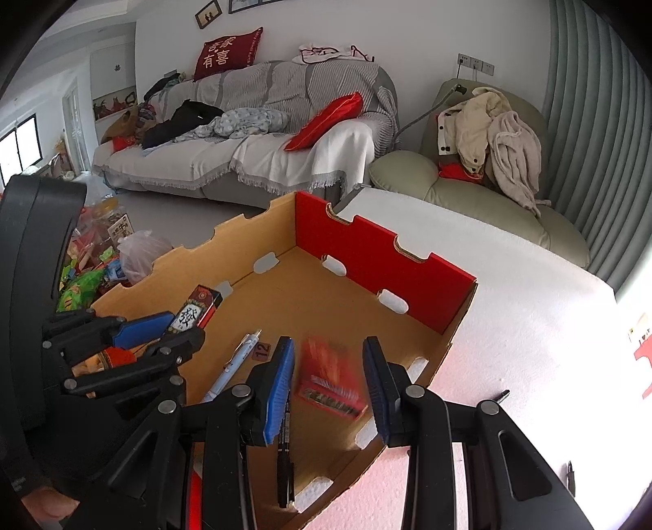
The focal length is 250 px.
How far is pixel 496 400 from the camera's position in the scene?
0.646ft

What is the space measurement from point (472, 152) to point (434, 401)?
3.892 ft

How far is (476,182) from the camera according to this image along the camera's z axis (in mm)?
976

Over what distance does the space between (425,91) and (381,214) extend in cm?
144.3

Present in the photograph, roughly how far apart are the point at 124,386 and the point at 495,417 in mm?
148

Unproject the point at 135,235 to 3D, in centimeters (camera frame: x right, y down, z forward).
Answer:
(-45.3, -10.3, 45.3)

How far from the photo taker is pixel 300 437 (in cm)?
18.2

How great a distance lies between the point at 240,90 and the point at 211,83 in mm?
349

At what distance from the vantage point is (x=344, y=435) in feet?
0.608

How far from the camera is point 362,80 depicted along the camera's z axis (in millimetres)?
1133

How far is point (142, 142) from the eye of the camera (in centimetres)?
136.6

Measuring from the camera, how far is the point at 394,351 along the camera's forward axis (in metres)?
0.249

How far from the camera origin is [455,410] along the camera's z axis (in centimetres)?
7.2

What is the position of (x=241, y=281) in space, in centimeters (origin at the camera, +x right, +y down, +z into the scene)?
(-11.2, 0.2, 30.9)

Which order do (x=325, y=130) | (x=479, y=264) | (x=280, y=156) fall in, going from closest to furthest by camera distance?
(x=479, y=264)
(x=325, y=130)
(x=280, y=156)

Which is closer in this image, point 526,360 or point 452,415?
point 452,415

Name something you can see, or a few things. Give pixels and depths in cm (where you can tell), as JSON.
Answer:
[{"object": "small tag", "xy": [261, 351], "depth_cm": 23.8}, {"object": "red pack", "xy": [330, 377]}, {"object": "tray floor", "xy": [318, 285], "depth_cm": 31.0}]

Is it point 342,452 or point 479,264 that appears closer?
point 342,452
